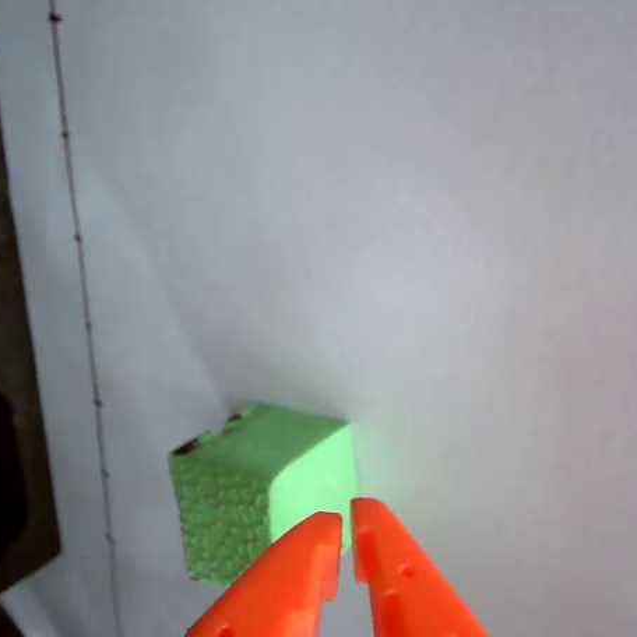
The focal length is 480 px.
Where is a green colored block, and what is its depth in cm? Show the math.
Pixel: (278, 465)
Endpoints: (179, 505), (355, 475)
Size in the image = √((355 − 179)² + (505 − 475)²) = 179 px
Physical size ≈ 4.2 cm
Distance from the camera = focal length × physical size / size in the image = 480 × 4.2 / 179 = 11.3 cm
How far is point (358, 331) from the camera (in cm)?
11.0
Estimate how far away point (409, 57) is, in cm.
8.8
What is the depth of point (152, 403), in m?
0.169
